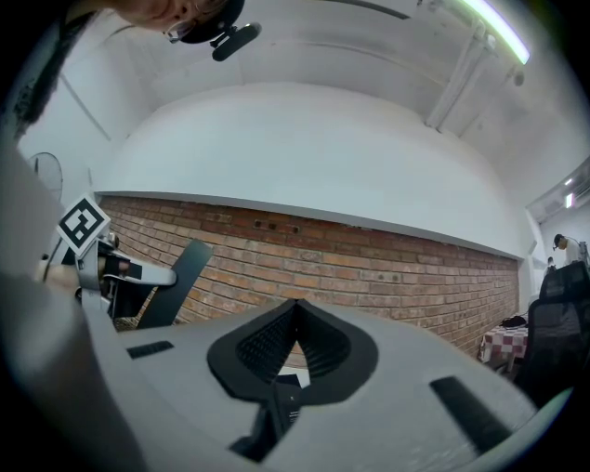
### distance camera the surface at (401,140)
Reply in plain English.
I'd say 76.0 centimeters.

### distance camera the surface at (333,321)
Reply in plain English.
I'd say 7.4 centimeters.

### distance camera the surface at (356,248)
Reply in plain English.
I'd say 65.2 centimeters.

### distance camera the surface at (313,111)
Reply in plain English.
I'd say 84.7 centimeters.

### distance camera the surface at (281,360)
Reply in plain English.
I'd say 8.5 centimeters.

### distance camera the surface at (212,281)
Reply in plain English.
I'd say 59.8 centimeters.

